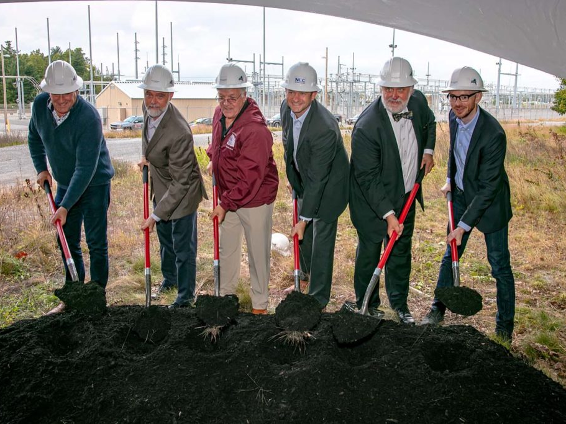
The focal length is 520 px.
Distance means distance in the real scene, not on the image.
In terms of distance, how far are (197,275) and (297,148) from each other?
2022 millimetres

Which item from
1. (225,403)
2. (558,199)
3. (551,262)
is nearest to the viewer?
(225,403)

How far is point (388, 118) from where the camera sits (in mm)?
3629

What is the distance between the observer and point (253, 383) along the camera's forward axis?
8.60 feet

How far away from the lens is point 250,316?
3375mm

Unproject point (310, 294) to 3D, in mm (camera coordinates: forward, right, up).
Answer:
(3948, 207, -628)

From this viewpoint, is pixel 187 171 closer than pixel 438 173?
Yes

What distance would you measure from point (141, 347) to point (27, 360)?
0.62m

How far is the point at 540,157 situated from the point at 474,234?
5007 millimetres

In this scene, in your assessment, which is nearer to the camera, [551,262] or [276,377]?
[276,377]

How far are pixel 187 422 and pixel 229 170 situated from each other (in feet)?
5.94

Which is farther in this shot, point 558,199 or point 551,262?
point 558,199

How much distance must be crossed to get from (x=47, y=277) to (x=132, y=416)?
10.0 feet

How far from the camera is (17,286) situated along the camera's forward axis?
4772 millimetres

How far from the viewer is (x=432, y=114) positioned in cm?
388

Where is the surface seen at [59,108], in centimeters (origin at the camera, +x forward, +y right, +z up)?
(379, -165, 77)

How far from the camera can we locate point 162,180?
157 inches

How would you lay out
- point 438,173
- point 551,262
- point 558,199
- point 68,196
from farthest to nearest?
point 438,173 → point 558,199 → point 551,262 → point 68,196

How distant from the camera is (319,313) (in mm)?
3167

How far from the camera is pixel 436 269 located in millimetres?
5499

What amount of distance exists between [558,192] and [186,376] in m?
7.09

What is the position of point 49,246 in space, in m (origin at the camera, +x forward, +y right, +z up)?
(5.59, -2.54, -0.38)

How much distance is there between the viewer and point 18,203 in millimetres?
7308
